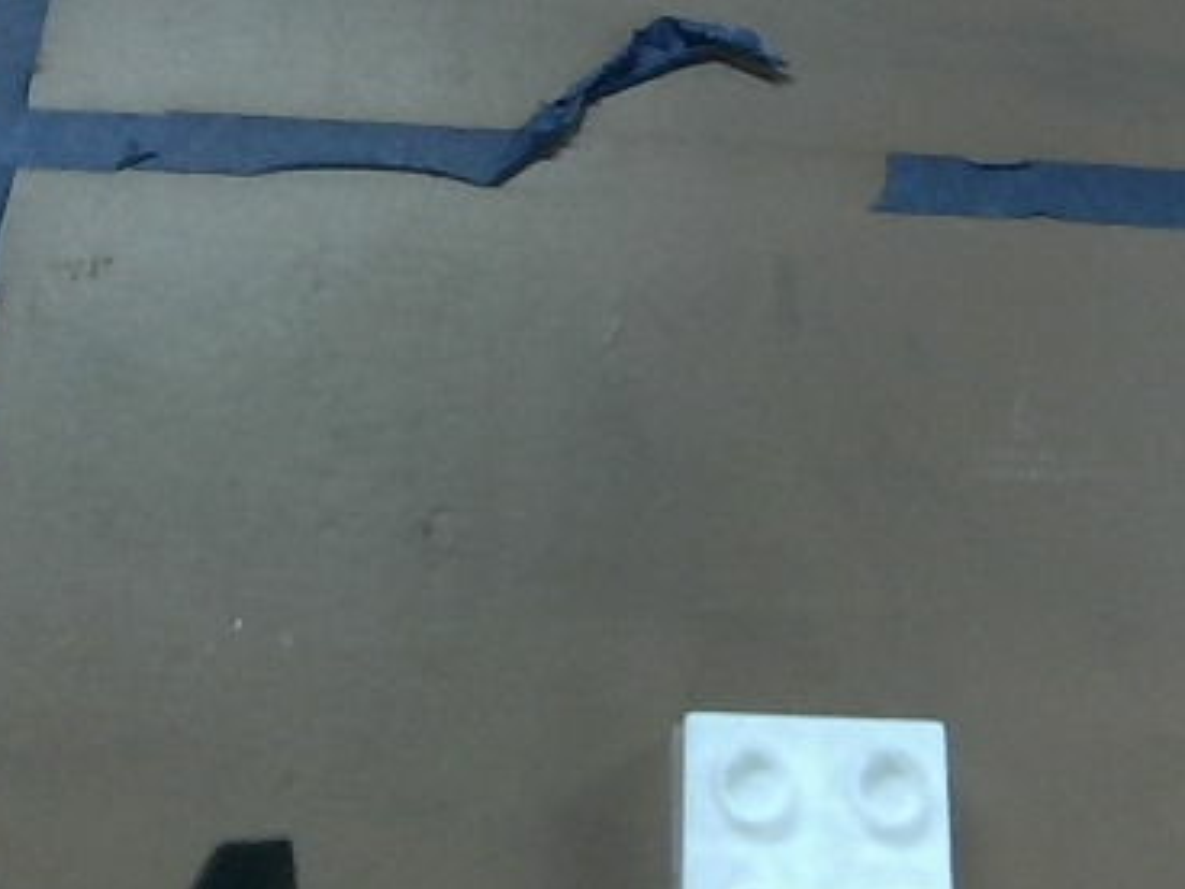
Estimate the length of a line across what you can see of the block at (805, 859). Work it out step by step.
Actual size: about 3.2 cm
Opposite edges: (678, 857), (948, 862)
Size in pixels = sqrt((948 - 678)^2 + (862 - 857)^2) = 270 px
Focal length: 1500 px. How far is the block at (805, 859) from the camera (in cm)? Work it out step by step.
Depth = focal length * actual size / size in pixels = 1500 * 3.2 / 270 = 17.8 cm
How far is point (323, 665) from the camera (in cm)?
20.0
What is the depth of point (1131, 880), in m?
0.20
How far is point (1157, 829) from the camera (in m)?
0.20
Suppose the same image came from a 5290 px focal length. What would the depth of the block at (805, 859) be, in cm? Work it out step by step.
Depth = focal length * actual size / size in pixels = 5290 * 3.2 / 270 = 62.7 cm
